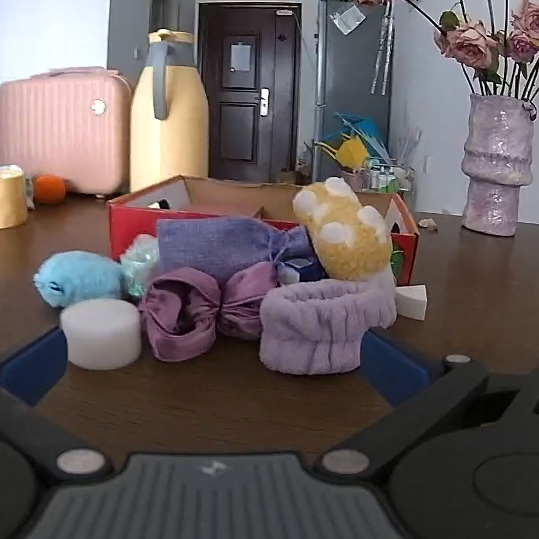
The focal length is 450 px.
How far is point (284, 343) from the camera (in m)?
0.30
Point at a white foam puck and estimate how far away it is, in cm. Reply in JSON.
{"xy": [101, 331], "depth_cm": 30.0}
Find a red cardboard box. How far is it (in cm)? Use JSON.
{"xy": [178, 197], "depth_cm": 66.7}
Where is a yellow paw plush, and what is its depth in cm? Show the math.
Location: (350, 235)
Opposite edges: (314, 246), (377, 211)
Size in the image = √((377 - 314)² + (246 - 211)²) = 72 px
Real size ≈ 5.7 cm
Depth = focal length · real size / size in the image = 450 · 5.7 / 72 = 35.6 cm
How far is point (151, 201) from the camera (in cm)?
58.8
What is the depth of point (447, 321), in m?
0.38
